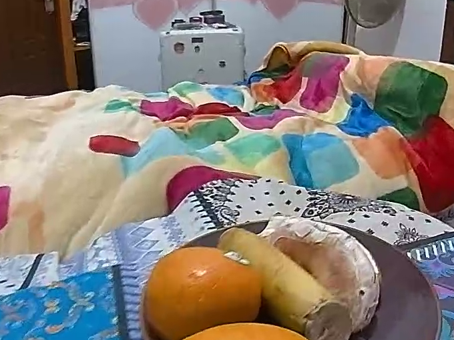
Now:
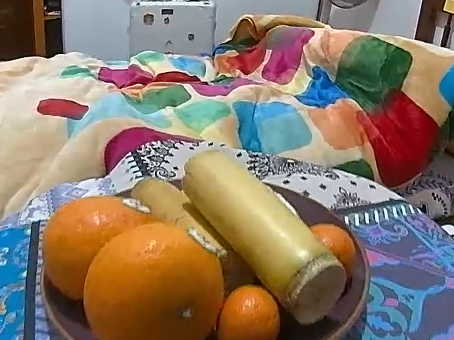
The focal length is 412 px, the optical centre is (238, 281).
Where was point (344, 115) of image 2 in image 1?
[387, 143]
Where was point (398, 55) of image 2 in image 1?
[433, 80]
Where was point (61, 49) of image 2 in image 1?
[94, 79]
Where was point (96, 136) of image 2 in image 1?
[156, 174]
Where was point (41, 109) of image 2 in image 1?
[93, 146]
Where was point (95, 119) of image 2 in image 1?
[152, 157]
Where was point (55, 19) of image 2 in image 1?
[85, 50]
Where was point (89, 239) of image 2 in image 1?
[200, 291]
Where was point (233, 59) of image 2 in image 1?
[269, 87]
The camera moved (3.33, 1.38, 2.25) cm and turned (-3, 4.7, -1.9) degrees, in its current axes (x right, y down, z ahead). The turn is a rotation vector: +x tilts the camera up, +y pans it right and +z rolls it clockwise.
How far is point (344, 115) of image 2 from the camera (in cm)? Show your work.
In image 1: (387, 143)
Lens distortion: too large to triangulate
Depth by eye ≈ 61.2 cm
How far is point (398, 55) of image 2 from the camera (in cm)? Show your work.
In image 1: (433, 80)
Lens distortion: too large to triangulate
Depth by eye ≈ 61.4 cm
